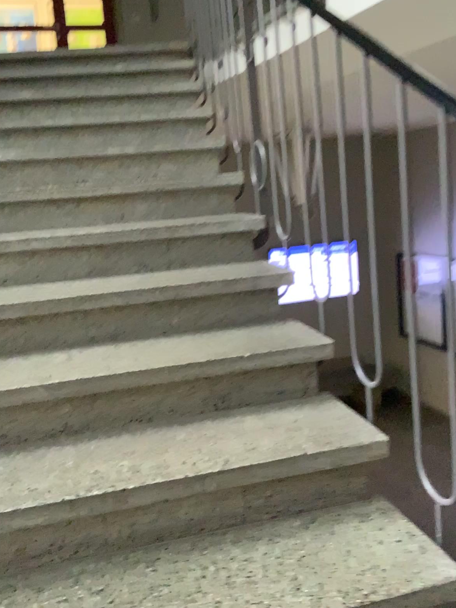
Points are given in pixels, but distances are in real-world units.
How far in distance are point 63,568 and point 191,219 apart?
1.25 meters

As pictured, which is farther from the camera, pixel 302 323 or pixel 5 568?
pixel 302 323

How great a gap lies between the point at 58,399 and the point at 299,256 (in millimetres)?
781

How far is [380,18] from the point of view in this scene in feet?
8.44

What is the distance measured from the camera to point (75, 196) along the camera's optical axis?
234 centimetres

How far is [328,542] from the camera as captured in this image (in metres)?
1.33

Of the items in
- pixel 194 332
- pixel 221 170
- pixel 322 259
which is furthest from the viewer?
pixel 221 170

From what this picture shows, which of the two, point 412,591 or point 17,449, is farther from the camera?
point 17,449

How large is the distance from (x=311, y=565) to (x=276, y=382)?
0.55 metres

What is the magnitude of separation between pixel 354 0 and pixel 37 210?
1.59 metres

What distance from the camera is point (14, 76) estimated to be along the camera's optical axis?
3.38 m

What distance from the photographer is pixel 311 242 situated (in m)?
1.78

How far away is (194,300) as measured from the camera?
1.93 meters

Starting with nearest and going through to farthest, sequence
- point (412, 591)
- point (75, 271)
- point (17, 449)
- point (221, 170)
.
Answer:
point (412, 591) < point (17, 449) < point (75, 271) < point (221, 170)

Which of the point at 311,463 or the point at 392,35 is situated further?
the point at 392,35

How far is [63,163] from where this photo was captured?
253 centimetres

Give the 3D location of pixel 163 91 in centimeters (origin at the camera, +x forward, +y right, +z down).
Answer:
(325, -35, -113)

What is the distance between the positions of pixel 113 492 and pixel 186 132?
1981 millimetres

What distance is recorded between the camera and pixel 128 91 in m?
3.24

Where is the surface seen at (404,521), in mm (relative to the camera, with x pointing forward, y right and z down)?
(1398, 388, 478)

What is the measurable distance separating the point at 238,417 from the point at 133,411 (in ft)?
0.90

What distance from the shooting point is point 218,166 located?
2.62m

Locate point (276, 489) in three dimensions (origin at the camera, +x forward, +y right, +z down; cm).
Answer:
(145, 11, 43)
